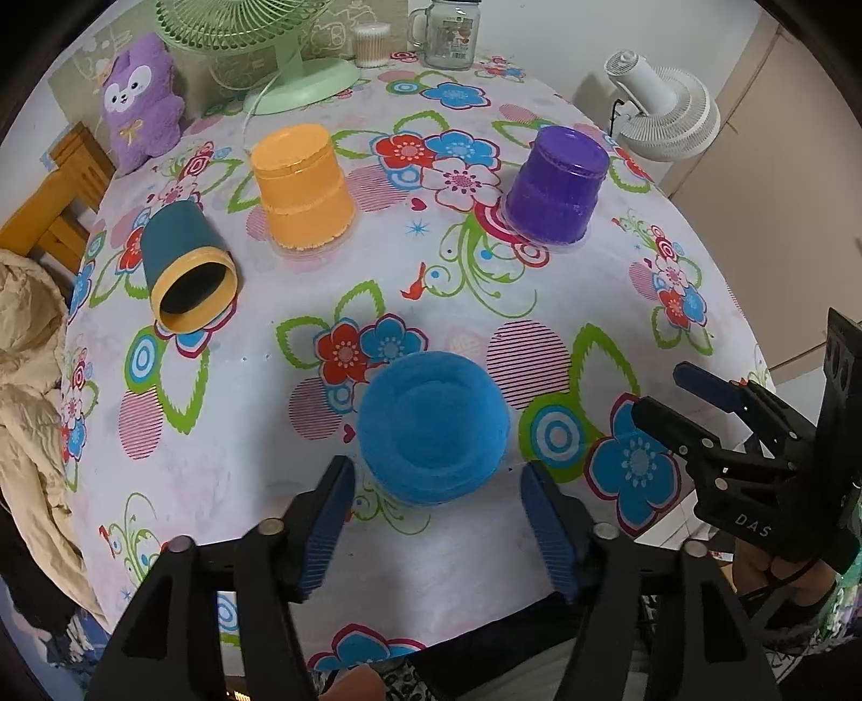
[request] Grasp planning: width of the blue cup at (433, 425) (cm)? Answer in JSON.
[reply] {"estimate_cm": 5.2}
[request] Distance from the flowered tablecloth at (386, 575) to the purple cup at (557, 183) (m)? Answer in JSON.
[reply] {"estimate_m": 0.264}
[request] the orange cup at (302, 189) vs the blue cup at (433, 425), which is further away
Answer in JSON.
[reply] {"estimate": "orange cup"}
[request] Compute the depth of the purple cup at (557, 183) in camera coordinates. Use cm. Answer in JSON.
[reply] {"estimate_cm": 17.9}
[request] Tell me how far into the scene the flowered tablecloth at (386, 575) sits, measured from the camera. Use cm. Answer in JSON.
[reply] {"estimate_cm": 16.5}
